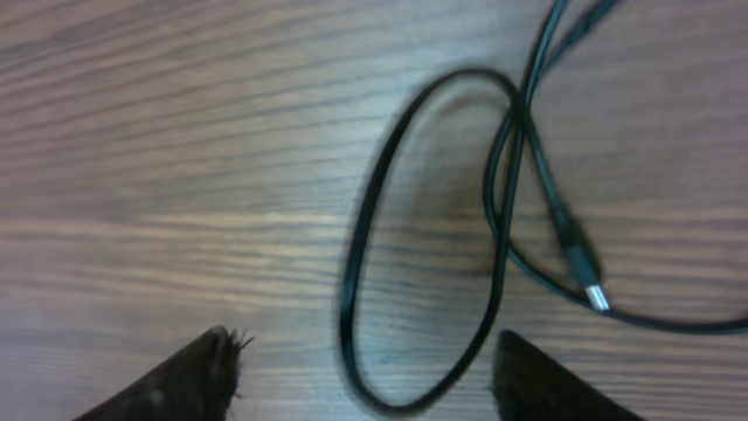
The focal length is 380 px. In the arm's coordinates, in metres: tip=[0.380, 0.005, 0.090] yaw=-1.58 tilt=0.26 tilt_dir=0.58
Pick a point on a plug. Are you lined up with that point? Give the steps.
Plug: pixel (575, 243)
Where the gripper would land: (399, 238)
Error right in the picture ≈ 0.081 m
Error up in the picture ≈ 0.003 m
Picture right, in the arm's axes = (cos(yaw), sin(yaw)) = (cos(-1.58), sin(-1.58)) = (-0.009, -1.000)
Picture up, in the arm's axes = (-sin(yaw), cos(yaw)) = (1.000, -0.009)
Move = error right × picture right + error up × picture up = 0.081 × (-0.009, -1.000) + 0.003 × (1.000, -0.009) = (0.002, -0.081) m
Target = tip + move = (0.380, 0.005) + (0.002, -0.081) = (0.382, -0.076) m
Length of the move = √(0.002² + (-0.081)²) = 0.081 m
Lined up (within 0.02 m)? 0.081 ≥ 0.02, so no
